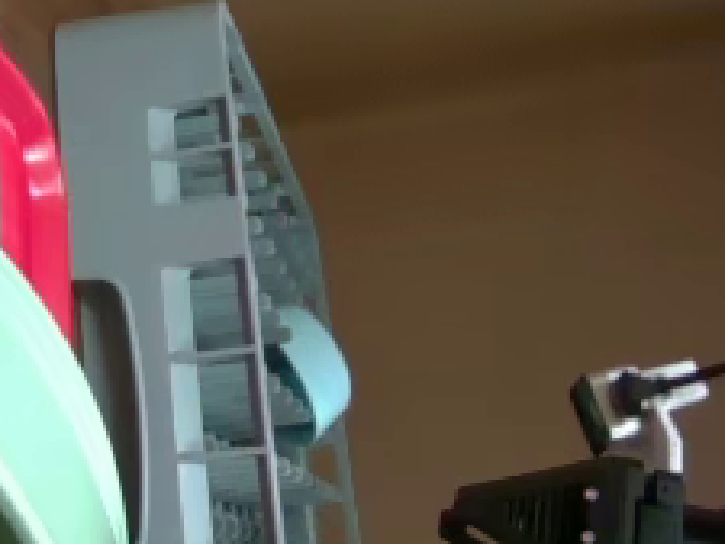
The photo places pixel x=207, y=297 at a depth of 552 mm.
The real-world distance between pixel x=88, y=127 and pixel x=452, y=37 is approximately 538 mm.
Comparing how far pixel x=214, y=178 and pixel x=317, y=371 are from the camera, the nearer is pixel x=214, y=178.
Pixel x=452, y=37 is farther from the camera than pixel x=88, y=127 by 463 mm.
Relative to the camera, pixel x=704, y=214 is deeper than pixel x=136, y=107 by 536 mm.
